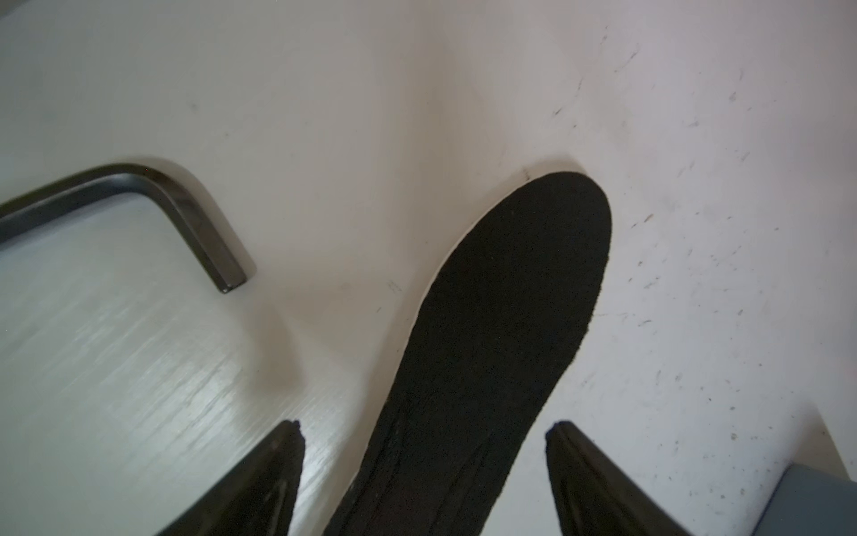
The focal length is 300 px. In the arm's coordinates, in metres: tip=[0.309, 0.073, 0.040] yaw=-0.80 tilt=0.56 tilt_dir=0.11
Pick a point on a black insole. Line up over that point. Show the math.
Black insole: at (501, 324)
Going straight down, the gripper lands at: (403, 399)
Gap right in the image ~ 0.045 m
Gap up in the image ~ 0.025 m
Image right, in the arm's axes = (cos(yaw), sin(yaw)) = (cos(-0.80), sin(-0.80)) = (0.697, -0.717)
Image up, in the arm's axes = (-sin(yaw), cos(yaw)) = (0.717, 0.697)
Move = gap right * image right + gap up * image up = 0.045 * (0.697, -0.717) + 0.025 * (0.717, 0.697) = (0.049, -0.015) m
Target = tip + move = (0.309, 0.073) + (0.049, -0.015) = (0.358, 0.058) m
Length of the move = sqrt(0.049**2 + (-0.015)**2) = 0.051 m
Lined up to begin with (within 0.02 m)? 0.051 >= 0.02, so no
